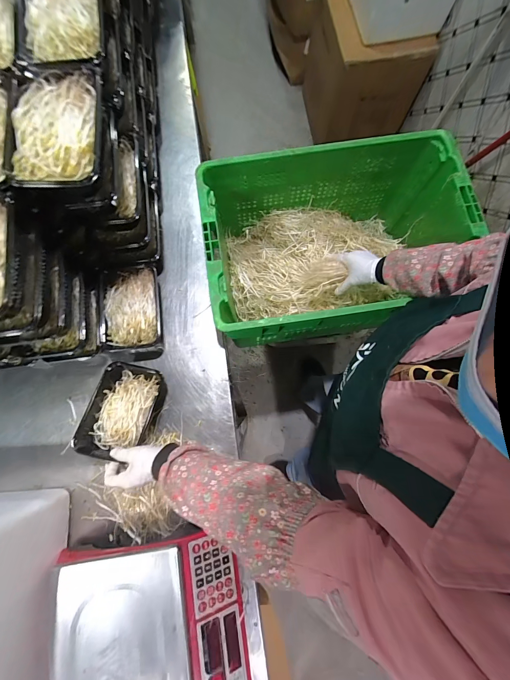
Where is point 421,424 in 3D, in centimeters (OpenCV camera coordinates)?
(14.5, 7.4, 25.7)

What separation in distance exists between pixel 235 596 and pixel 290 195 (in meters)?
0.907

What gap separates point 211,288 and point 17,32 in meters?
0.473

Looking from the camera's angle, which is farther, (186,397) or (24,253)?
(186,397)

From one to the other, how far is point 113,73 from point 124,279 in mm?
351

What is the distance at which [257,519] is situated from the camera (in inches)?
13.19

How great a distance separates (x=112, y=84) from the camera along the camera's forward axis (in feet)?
1.652

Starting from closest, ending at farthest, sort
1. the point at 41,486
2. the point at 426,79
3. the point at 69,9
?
the point at 69,9 → the point at 41,486 → the point at 426,79

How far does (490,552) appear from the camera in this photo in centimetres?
16.6

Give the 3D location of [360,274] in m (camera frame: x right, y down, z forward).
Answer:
(0.240, -0.150, 0.674)

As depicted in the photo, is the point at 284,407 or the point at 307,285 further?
the point at 284,407

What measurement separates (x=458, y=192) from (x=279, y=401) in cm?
105.0

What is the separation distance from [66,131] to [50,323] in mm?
290

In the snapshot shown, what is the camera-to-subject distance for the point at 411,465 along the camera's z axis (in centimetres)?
25.0

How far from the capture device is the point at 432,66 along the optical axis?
1.258 m

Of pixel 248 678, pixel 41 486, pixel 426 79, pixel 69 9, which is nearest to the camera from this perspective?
pixel 69 9

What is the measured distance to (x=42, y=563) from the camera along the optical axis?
56.7 centimetres

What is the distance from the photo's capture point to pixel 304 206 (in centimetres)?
83.5

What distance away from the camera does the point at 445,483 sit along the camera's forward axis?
0.221 meters

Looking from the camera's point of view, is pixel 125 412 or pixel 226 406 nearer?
pixel 125 412

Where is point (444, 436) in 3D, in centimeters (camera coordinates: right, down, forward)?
(15.1, 7.7, 23.4)

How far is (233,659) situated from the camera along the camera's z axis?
0.514m

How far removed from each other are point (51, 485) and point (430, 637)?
27.81 inches
